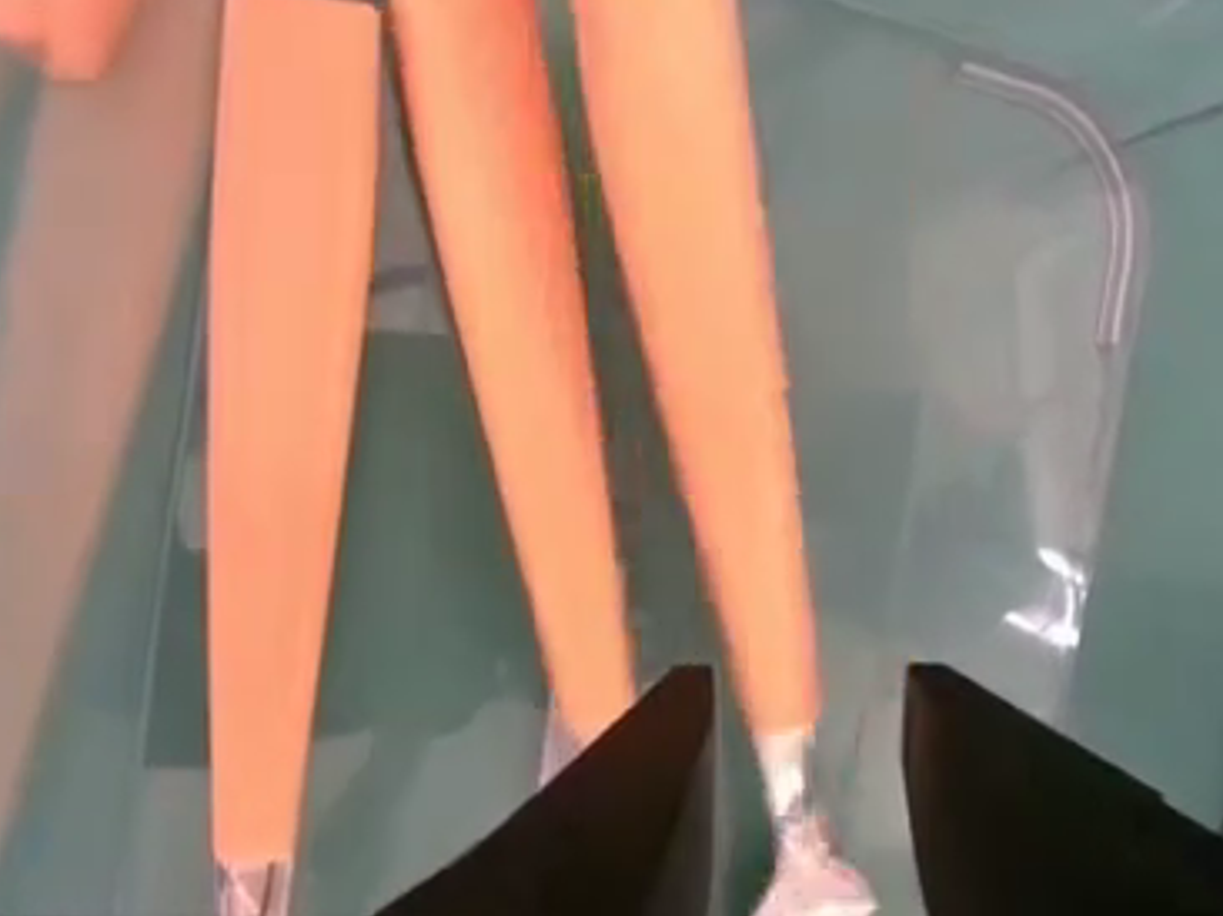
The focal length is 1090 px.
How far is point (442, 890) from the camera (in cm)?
6.2
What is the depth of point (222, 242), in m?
0.14
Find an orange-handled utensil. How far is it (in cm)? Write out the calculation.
Pixel: (299, 51)
Edges: (210, 450), (347, 459)
Span in the image = √((347 - 210)² + (459 - 450)²) = 137 px
Physical span ≈ 1.7 cm
Depth = focal length × physical span / span in the image = 1090 × 1.7 / 137 = 13.5 cm
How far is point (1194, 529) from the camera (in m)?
0.20
